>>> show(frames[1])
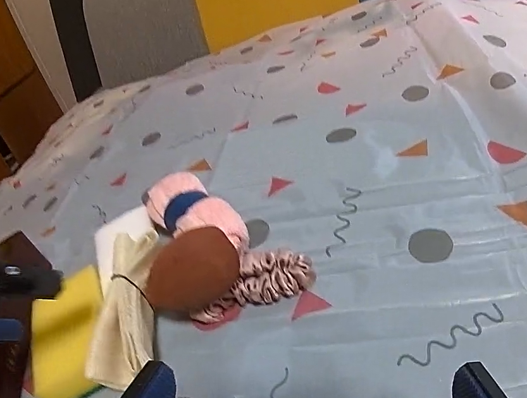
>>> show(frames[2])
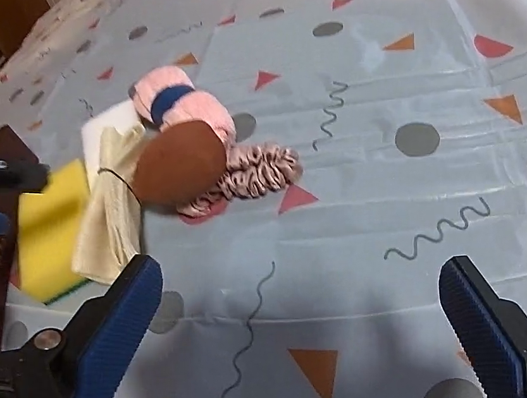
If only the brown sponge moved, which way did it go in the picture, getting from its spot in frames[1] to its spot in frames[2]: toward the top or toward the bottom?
toward the top
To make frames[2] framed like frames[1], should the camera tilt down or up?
up
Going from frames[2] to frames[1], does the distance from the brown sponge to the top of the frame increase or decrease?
increase
